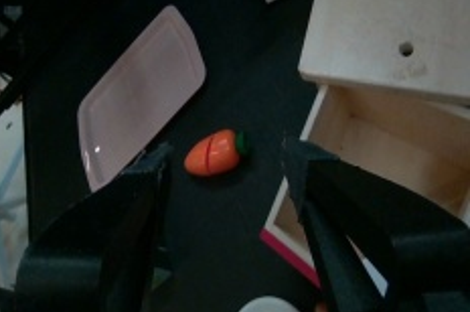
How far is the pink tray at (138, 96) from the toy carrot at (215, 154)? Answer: 0.186 metres
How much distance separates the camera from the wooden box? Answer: 0.228 metres
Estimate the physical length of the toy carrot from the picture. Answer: 0.075 metres
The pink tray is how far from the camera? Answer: 0.489 metres
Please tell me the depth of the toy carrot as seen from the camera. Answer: 0.355 metres
